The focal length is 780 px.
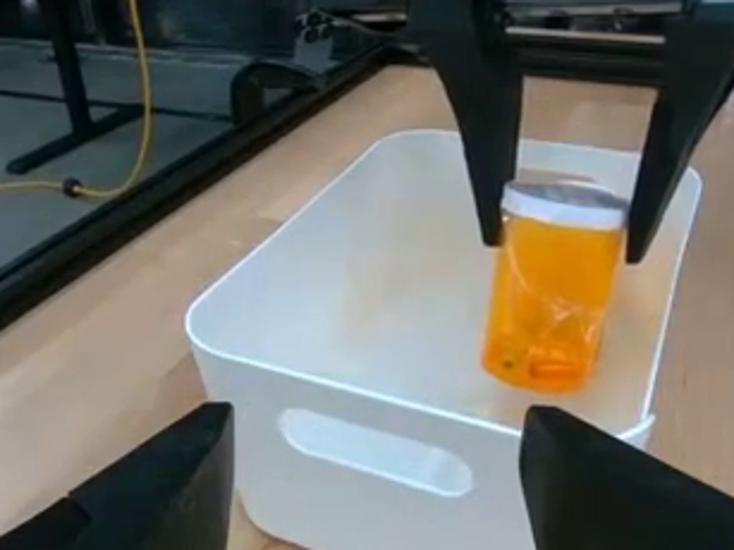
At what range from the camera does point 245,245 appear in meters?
0.456

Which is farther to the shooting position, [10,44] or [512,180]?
[10,44]

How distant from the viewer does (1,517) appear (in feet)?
0.891

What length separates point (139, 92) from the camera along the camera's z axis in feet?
11.417

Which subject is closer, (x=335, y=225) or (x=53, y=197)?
(x=335, y=225)

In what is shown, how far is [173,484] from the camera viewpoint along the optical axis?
76 mm

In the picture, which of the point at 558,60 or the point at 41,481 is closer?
the point at 41,481

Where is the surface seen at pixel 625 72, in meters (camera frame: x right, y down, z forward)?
(0.227, -0.178, 0.710)

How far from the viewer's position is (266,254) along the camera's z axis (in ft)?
0.908

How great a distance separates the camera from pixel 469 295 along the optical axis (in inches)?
15.46

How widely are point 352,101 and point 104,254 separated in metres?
0.310

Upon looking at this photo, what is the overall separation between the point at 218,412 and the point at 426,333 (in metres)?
0.275

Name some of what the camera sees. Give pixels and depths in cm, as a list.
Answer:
- small white bin (355, 412): 20.8 cm
- orange bottle (558, 288): 26.2 cm

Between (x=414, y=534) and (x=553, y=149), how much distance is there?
19.6 centimetres

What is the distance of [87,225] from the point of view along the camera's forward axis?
447 millimetres

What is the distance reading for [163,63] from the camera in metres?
3.780

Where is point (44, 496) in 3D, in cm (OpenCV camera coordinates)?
(-12.2, 8.4, 28.1)

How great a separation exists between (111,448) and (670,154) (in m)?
0.231
